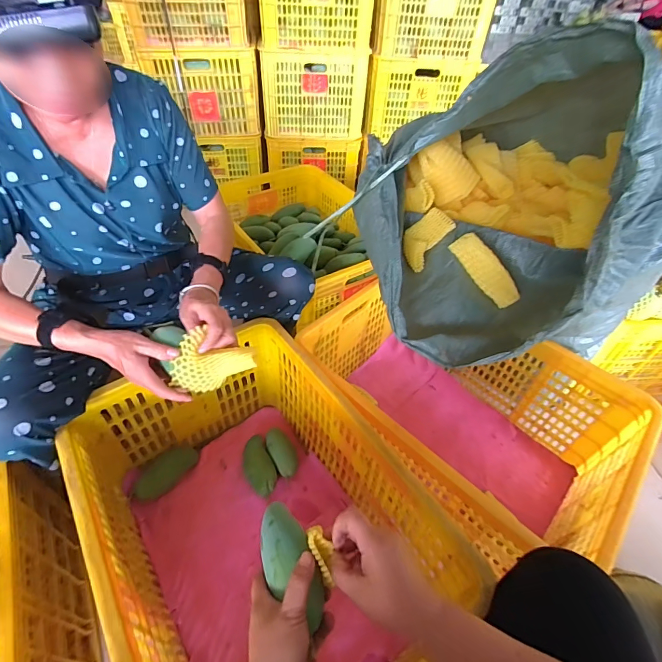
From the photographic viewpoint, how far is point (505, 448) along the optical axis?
98.2 centimetres

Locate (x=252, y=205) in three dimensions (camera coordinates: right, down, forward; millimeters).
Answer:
(-283, -455, 1353)

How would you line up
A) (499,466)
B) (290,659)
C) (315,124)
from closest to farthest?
(290,659), (499,466), (315,124)

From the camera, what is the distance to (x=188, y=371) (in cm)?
54.0

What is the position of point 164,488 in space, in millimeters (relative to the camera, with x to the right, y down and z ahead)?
(-358, 337, 834)

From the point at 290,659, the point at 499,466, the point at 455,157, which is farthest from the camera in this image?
the point at 499,466

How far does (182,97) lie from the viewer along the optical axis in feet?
4.611

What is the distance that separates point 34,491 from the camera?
67.0cm

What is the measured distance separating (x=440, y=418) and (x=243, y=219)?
935 millimetres

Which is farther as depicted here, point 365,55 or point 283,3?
point 365,55

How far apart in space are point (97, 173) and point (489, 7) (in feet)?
5.005

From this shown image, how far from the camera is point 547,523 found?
859 mm

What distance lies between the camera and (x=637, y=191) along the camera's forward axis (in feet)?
1.453

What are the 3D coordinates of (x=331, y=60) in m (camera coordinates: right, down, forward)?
(-0.001, -1.032, 1.399)

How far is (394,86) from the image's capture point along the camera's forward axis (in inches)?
59.05

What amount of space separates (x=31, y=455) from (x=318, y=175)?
1169 mm

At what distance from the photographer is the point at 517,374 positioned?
93.1 centimetres

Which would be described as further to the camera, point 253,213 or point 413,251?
point 253,213

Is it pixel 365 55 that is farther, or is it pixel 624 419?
pixel 365 55

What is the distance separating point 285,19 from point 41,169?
1.179 meters

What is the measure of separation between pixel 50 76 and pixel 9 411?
0.439 meters

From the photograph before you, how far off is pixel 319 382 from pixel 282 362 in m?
0.146

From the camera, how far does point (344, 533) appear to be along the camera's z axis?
15.85 inches
